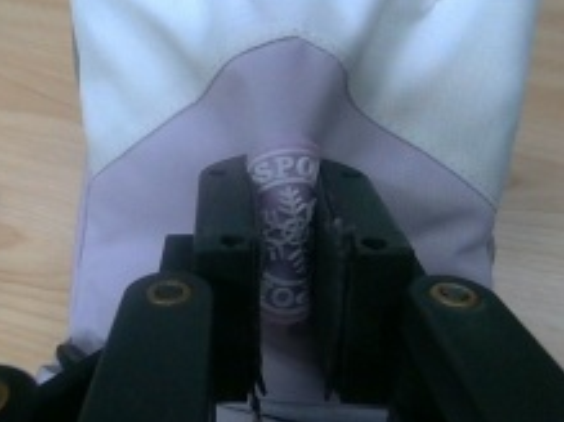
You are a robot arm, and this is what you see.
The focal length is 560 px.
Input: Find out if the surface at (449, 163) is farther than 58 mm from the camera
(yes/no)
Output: Yes
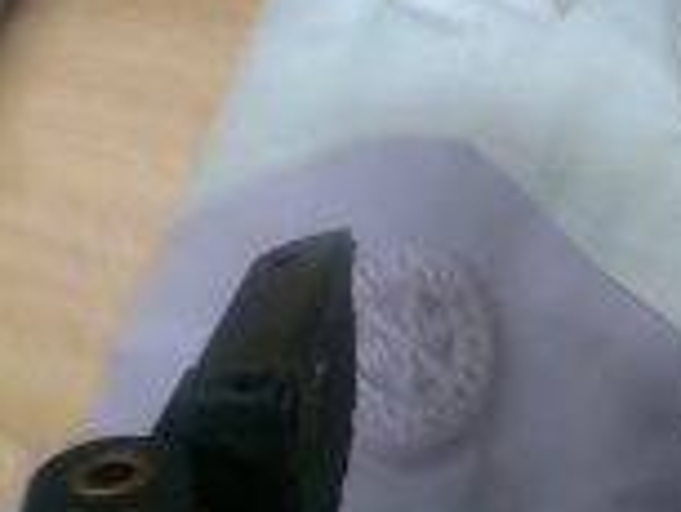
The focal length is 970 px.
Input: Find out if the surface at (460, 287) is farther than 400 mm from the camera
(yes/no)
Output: No
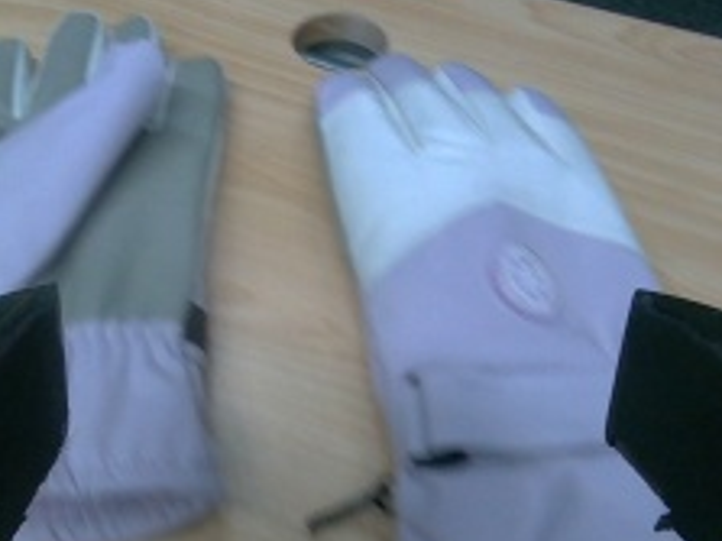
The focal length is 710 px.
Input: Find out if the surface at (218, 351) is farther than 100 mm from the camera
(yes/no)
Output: Yes
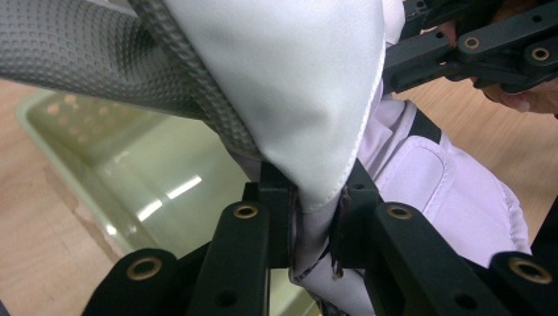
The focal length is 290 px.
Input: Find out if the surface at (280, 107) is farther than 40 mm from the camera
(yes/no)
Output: Yes
